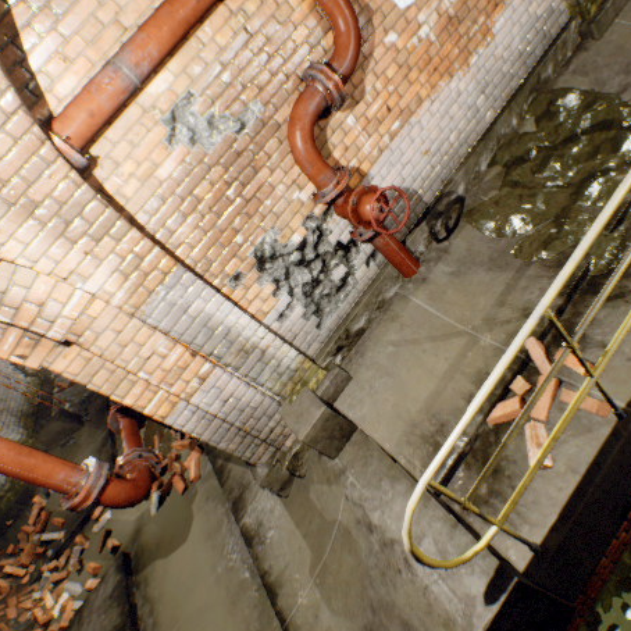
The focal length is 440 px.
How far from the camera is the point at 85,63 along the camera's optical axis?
2901mm

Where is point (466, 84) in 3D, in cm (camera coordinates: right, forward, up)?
(148, 412, 226)

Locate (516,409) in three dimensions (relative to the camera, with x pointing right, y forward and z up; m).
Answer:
(1.49, 3.17, -0.69)

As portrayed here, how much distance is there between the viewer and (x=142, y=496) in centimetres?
384

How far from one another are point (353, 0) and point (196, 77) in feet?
4.74

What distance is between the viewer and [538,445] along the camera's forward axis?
2.94 meters

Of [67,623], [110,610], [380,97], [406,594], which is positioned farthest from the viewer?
[67,623]

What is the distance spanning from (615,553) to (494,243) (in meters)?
2.69

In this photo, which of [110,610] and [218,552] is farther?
[110,610]

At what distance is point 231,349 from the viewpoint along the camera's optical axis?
144 inches

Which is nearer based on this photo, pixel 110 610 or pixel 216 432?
pixel 216 432

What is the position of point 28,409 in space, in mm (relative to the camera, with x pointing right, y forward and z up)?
(-6485, 11037, -2118)

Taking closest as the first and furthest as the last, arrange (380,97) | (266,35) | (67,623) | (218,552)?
(266,35), (380,97), (218,552), (67,623)

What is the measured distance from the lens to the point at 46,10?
108 inches

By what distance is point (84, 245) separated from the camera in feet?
9.74

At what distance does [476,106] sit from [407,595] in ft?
14.0

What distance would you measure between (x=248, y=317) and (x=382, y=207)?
4.53ft

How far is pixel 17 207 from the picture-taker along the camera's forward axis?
8.90ft

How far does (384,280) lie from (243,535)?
300 cm

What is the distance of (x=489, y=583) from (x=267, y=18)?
4.04m

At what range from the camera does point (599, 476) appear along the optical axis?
104 inches

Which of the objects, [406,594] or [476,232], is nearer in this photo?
[406,594]

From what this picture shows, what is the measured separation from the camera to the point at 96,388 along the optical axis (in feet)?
11.7
